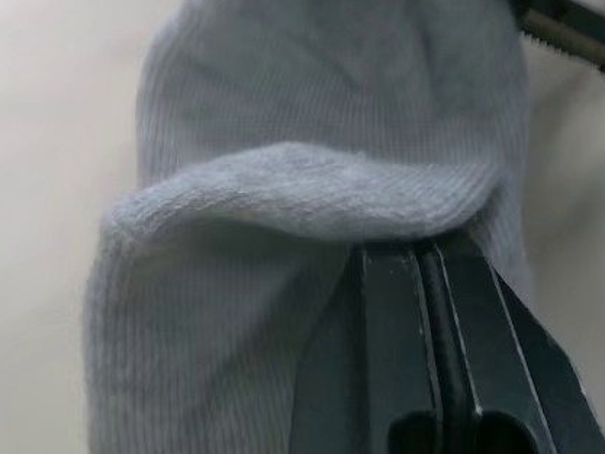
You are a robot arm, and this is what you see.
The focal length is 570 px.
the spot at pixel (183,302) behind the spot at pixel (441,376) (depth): 3 cm
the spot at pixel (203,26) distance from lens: 9 cm
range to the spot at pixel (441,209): 8 cm
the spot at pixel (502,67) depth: 10 cm
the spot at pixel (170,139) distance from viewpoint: 10 cm
